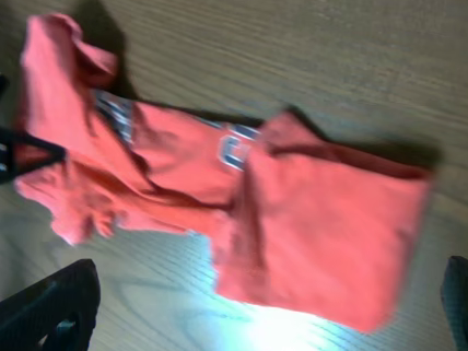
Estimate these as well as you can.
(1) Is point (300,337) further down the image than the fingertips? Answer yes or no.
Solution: Yes.
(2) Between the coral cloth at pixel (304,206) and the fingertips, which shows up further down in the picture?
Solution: The fingertips.
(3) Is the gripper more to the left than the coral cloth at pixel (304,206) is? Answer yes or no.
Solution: Yes.
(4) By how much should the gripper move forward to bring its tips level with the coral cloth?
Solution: 21.1 centimetres.
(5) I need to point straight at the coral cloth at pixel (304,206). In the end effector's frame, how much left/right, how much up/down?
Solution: 3.3 centimetres to the right / 10.8 centimetres down.
